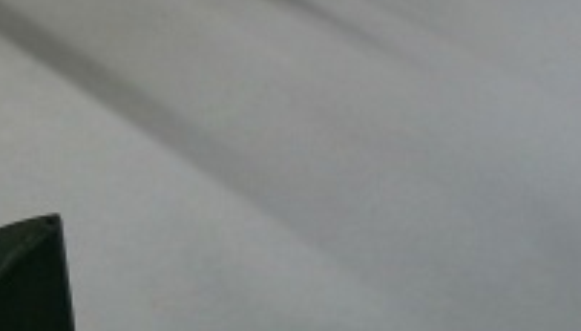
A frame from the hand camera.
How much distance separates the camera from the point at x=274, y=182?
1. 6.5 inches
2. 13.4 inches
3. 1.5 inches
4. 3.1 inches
1
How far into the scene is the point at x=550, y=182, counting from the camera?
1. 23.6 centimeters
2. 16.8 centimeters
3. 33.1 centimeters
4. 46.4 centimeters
2
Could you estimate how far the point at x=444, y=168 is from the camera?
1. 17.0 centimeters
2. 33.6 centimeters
1
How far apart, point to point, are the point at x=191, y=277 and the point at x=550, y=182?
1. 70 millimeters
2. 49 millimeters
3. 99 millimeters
3
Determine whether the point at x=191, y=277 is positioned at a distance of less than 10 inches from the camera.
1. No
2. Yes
2
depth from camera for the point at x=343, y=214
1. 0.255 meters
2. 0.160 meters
2
